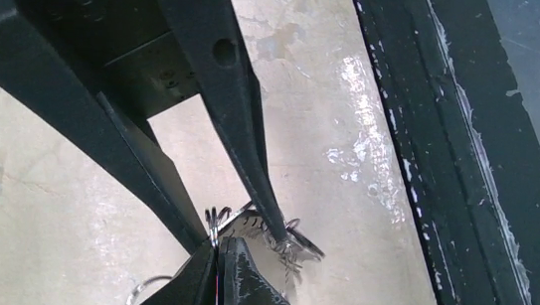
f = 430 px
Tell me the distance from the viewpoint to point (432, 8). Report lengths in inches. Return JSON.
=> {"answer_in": 15.8}
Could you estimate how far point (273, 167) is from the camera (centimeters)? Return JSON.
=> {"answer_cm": 36.9}
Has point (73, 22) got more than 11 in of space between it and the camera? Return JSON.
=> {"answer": false}
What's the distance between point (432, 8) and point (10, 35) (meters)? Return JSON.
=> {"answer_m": 0.375}
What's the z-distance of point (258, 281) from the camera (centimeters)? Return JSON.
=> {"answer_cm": 10.5}
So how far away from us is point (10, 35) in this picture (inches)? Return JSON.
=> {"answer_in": 4.3}
